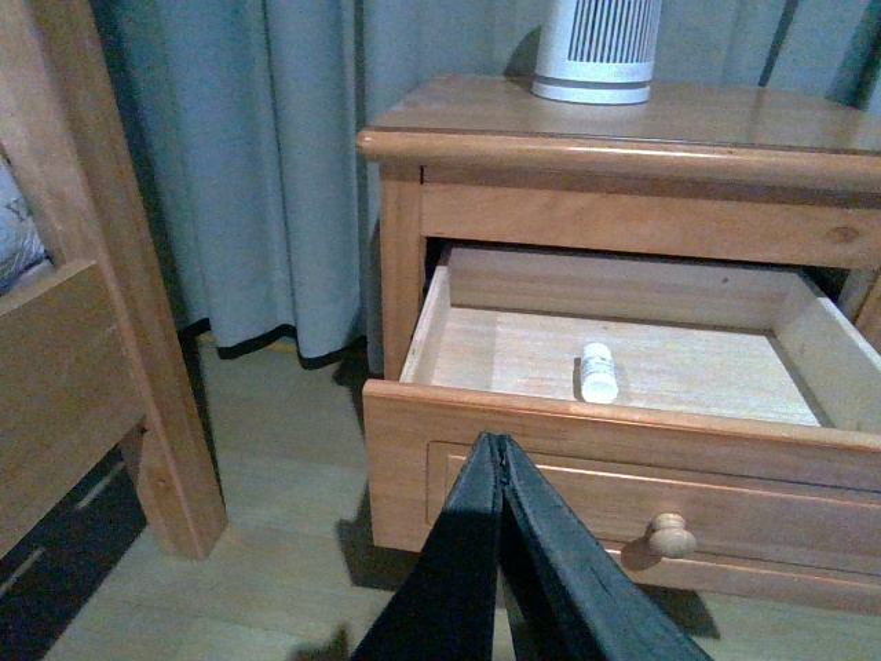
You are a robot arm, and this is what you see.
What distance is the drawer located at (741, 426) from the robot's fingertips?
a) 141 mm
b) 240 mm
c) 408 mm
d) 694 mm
b) 240 mm
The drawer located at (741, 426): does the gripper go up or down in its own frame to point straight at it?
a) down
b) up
a) down
